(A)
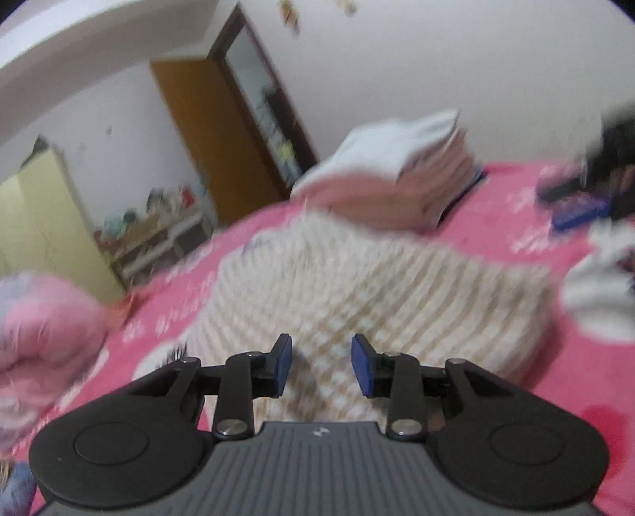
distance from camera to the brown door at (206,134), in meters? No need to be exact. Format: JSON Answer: {"value_m": 2.1}
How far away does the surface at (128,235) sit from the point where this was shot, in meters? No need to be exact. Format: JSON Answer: {"value_m": 1.8}
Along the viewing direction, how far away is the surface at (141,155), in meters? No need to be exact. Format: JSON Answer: {"value_m": 2.0}
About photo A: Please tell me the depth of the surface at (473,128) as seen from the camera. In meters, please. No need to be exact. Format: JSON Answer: {"value_m": 1.1}
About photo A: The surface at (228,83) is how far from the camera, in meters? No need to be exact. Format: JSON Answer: {"value_m": 2.3}
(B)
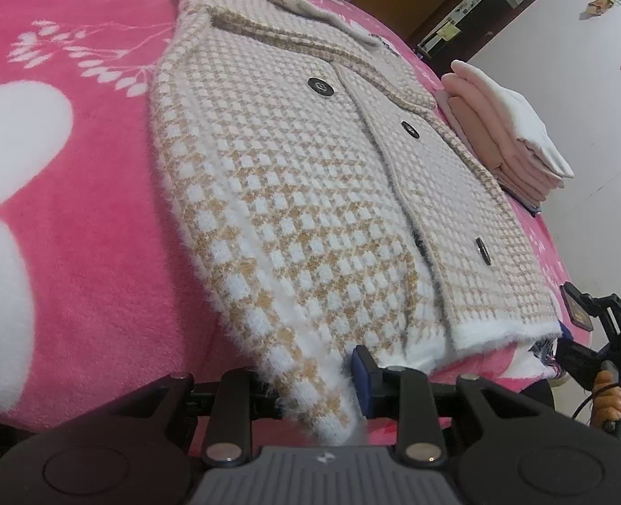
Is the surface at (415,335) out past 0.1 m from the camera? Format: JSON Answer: {"value": true}
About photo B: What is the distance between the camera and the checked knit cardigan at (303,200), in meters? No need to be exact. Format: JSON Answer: {"value_m": 0.2}
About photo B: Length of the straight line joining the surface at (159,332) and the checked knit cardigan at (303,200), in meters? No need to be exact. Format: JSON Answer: {"value_m": 0.1}
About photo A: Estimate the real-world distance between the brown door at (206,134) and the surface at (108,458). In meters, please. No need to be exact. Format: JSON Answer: {"value_m": 2.5}
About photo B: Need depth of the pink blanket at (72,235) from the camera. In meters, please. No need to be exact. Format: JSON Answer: {"value_m": 0.1}
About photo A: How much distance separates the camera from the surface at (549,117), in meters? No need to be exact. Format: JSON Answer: {"value_m": 0.8}
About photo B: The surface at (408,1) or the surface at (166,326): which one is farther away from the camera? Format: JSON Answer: {"value": "surface at (408,1)"}
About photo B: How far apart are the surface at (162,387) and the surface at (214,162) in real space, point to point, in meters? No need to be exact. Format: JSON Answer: {"value_m": 0.1}
